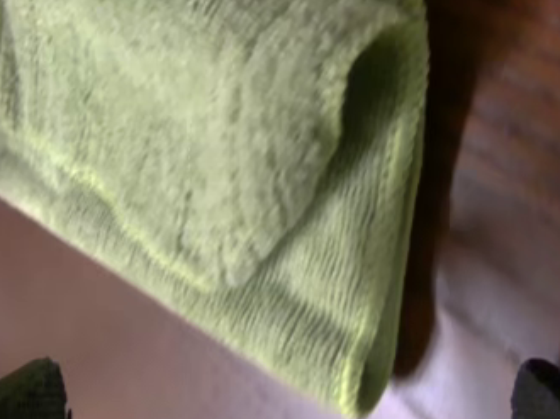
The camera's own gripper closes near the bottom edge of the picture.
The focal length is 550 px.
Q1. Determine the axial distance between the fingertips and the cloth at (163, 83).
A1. 2.3 in

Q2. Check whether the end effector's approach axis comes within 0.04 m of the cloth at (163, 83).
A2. no

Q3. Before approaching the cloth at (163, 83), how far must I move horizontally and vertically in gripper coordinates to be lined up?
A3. 1.1 in to the left and 1.6 in up

